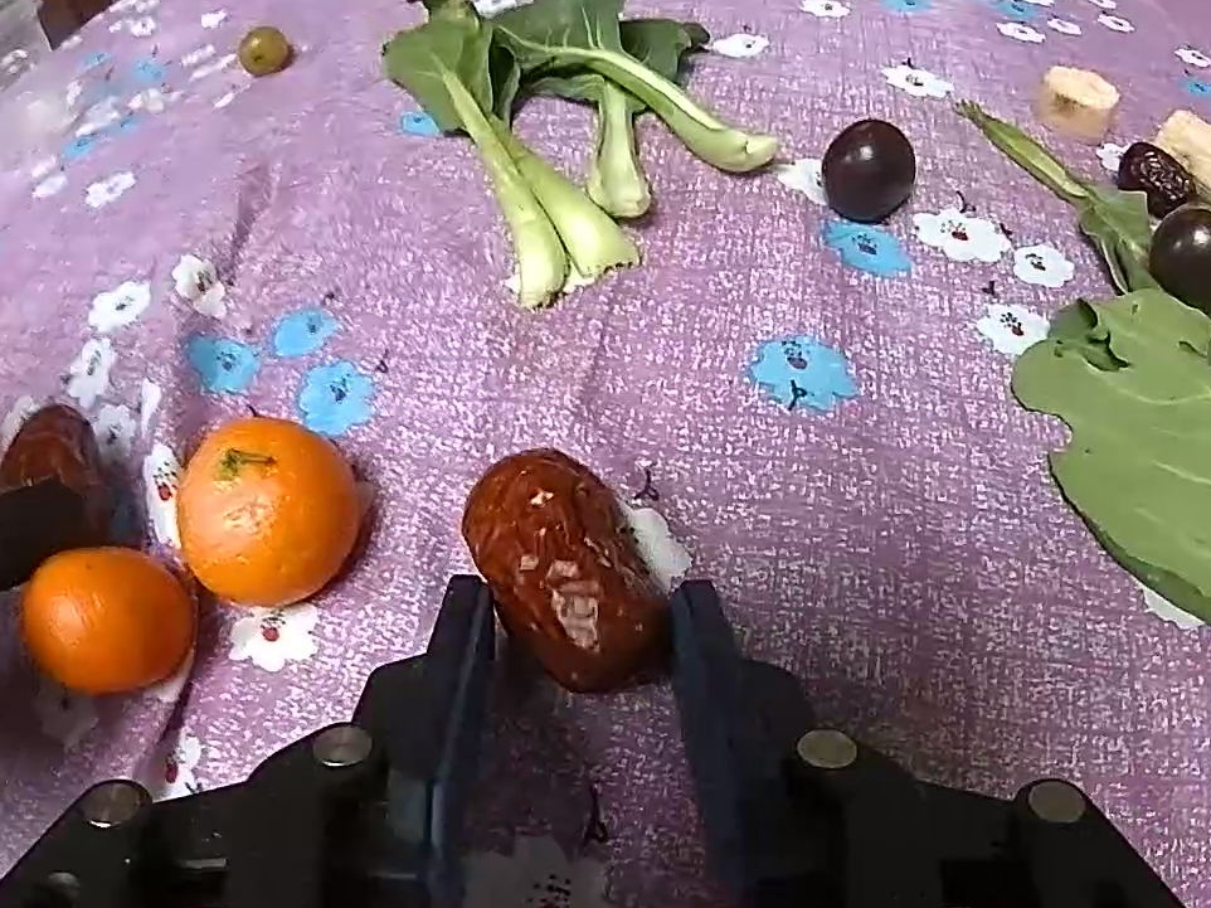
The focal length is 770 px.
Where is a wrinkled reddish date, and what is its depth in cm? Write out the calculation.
Position in the image: (545, 527)
Opposite edges: (509, 458), (618, 685)
Size in the image = sqrt((618 - 509)**2 + (685 - 458)**2) = 252 px
True size ~ 4.1 cm
Depth = focal length * true size / size in the image = 770 * 4.1 / 252 = 12.5 cm
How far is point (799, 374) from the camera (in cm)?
16.2
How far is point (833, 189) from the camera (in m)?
0.195
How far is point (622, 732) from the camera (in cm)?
12.0
